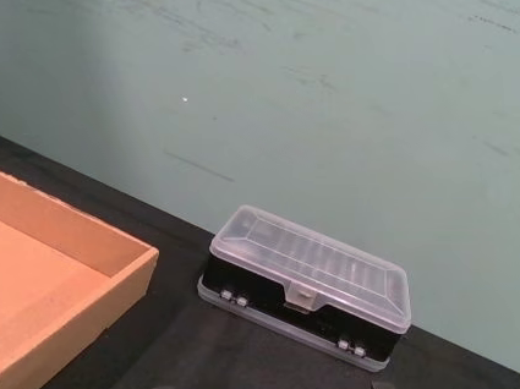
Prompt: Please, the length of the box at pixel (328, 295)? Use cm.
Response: about 15.2 centimeters

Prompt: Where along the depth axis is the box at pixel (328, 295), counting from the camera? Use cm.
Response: about 34.7 centimeters

